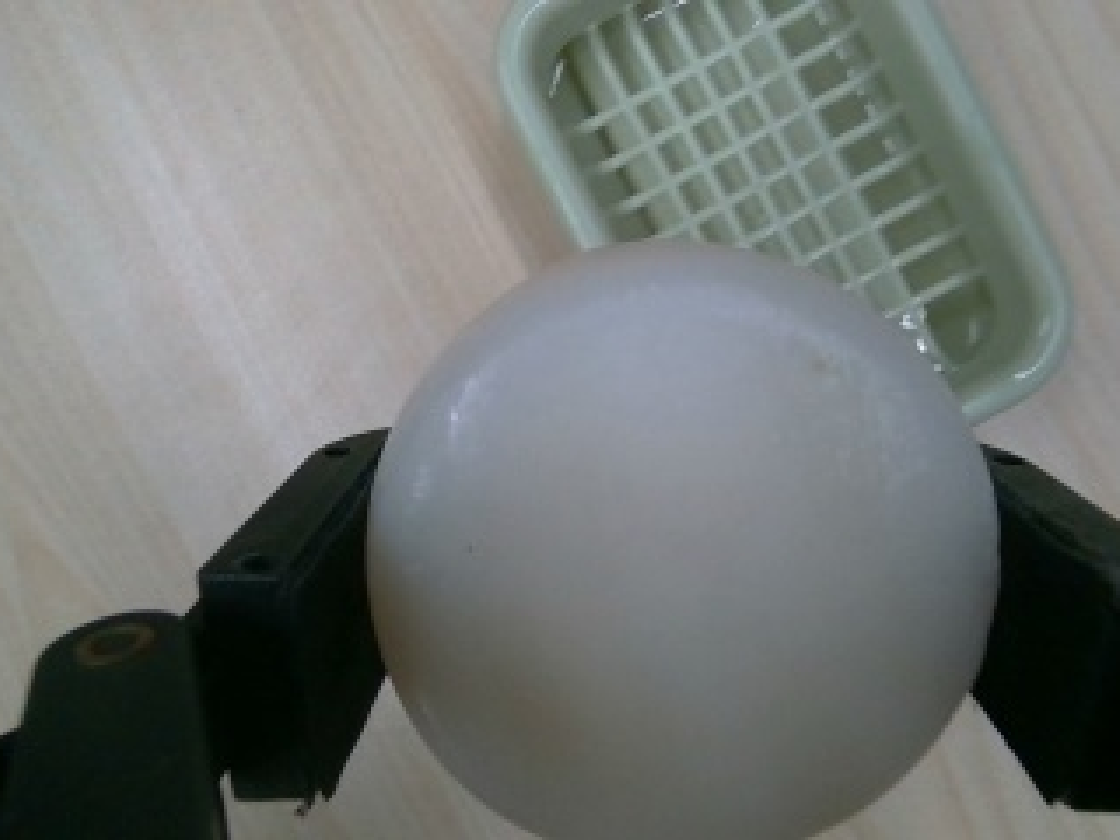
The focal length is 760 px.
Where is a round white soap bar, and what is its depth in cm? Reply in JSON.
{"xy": [684, 516], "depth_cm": 7.1}
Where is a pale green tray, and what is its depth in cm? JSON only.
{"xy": [768, 127], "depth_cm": 16.6}
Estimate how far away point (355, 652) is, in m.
0.079
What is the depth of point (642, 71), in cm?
16.6
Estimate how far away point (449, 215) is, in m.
0.186
